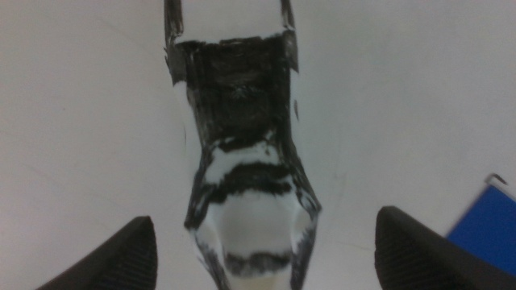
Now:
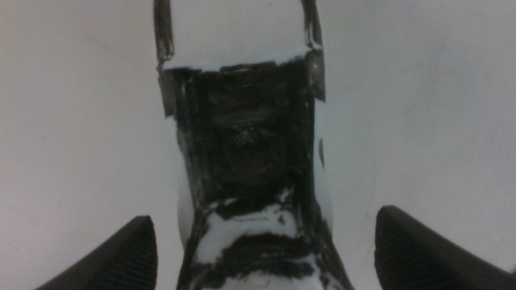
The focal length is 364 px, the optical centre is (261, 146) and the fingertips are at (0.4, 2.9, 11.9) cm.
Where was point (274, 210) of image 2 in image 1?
[262, 145]
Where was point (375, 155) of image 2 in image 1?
[340, 124]
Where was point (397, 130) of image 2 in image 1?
[357, 102]
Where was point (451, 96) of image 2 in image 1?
[398, 75]
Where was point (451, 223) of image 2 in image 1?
[402, 181]
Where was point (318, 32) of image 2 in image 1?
[292, 18]
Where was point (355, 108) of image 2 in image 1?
[322, 84]
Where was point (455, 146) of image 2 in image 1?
[403, 116]
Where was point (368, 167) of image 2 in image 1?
[334, 134]
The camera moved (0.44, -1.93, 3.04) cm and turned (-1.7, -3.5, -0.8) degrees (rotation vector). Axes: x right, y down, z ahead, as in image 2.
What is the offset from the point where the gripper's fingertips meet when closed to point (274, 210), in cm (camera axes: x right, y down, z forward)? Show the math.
Same point in image 1: (262, 145)
Lens distortion: small
Without the rotation = (262, 145) rotated by (1.7, 3.5, 0.8) degrees = (284, 134)
Disparity in y = 134 − 210 = -76 px
Pixels from centre = 134 − 146 = -12 px
Depth = (focal length × move down − pixels from centre × move ahead) ÷ disparity = (364 × (-1.93) − (-12) × 3.04) ÷ (-76) = (-702.52 − (-36.48)) ÷ (-76) = -666.04 ÷ (-76) = 8.8 cm
Right of the camera = (x − centre x) × depth ÷ focal length = (274 − 261) × 8.8 ÷ 364 = 0.3 cm
Down from the camera = (y − centre y) × depth ÷ focal length = (210 − 146) × 8.8 ÷ 364 = 1.5 cm
From the fingertips = (right, down, depth) − fingertips = (0.3, 1.5, 8.8) − (0.4, 2.9, 11.9) = (-0.1, -1.4, -3.1) cm
Between the fingers? no
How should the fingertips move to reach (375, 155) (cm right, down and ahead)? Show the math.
Same point in image 1: (340, 124)
Lens distortion: small
Without the rotation = (340, 124) rotated by (1.7, 3.5, 0.8) degrees = (364, 114)
Disparity in y = 114 − 155 = -41 px
Pixels from centre = 114 − 146 = -32 px
Depth = (focal length × move down − pixels from centre × move ahead) ÷ disparity = (364 × (-1.93) − (-32) × 3.04) ÷ (-41) = (-702.52 − (-97.28)) ÷ (-41) = -605.24 ÷ (-41) = 14.8 cm
Right of the camera = (x − centre x) × depth ÷ focal length = (375 − 261) × 14.8 ÷ 364 = 4.6 cm
Down from the camera = (y − centre y) × depth ÷ focal length = (155 − 146) × 14.8 ÷ 364 = 0.4 cm
From the fingertips = (right, down, depth) − fingertips = (4.6, 0.4, 14.8) − (0.4, 2.9, 11.9) = (4.2, -2.5, 2.9) cm
Between the fingers? no
